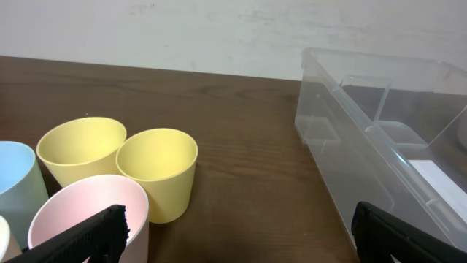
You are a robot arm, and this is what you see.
The along-axis distance from the fingertips to the yellow cup at pixel x=157, y=153 works out to 6.5 in.
Measured against the claw, the yellow cup at pixel x=157, y=153 lies left.
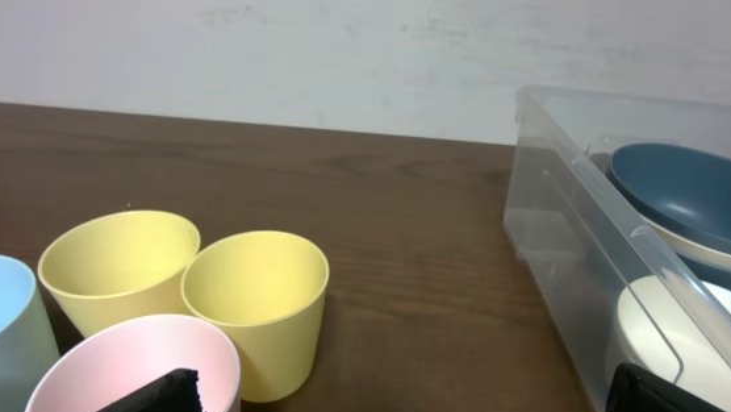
The along-axis distance from the fingertips to the yellow cup at pixel x=257, y=277 works out to 6.5 in.
Measured against the claw, the yellow cup at pixel x=257, y=277 lies left.
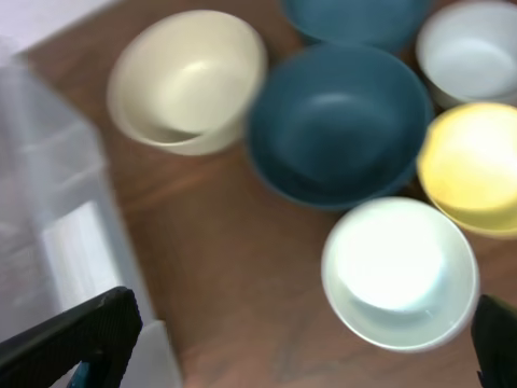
The along-axis distance from the fingertips to the dark blue bowl at pixel x=376, y=23 works out to 15.5 in.
Measured against the claw, the white cup at pixel x=487, y=47 lies right.
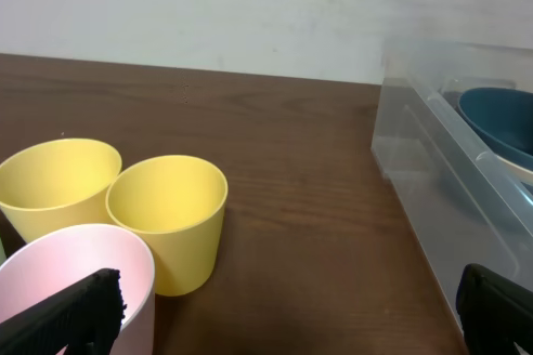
The along-axis distance from the fingertips to the yellow cup at pixel x=168, y=193 works out to 6.5 in.
Measured against the claw, the yellow cup at pixel x=168, y=193 lies left.
